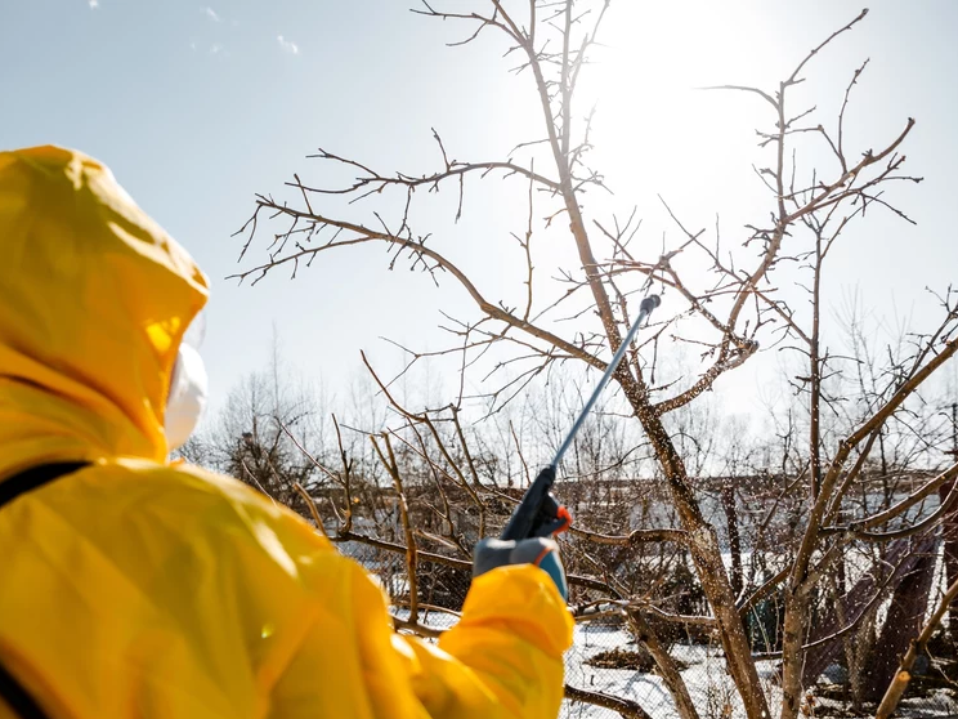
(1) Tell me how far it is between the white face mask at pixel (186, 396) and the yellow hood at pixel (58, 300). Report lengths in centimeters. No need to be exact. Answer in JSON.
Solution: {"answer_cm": 22}
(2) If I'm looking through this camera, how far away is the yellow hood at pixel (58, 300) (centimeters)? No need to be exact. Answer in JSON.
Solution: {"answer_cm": 91}
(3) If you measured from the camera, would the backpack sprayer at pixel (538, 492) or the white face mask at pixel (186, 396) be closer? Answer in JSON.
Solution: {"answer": "white face mask"}
